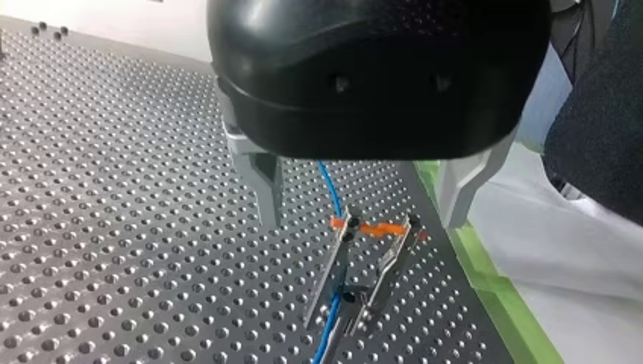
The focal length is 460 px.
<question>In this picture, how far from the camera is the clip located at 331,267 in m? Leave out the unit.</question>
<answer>0.18</answer>
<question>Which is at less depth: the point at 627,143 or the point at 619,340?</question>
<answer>point at 619,340</answer>
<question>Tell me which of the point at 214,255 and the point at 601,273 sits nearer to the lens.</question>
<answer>point at 214,255</answer>
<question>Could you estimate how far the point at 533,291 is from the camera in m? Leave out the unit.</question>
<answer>0.47</answer>
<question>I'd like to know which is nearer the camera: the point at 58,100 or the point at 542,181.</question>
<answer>point at 58,100</answer>
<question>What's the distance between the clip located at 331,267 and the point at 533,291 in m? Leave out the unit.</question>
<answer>0.36</answer>
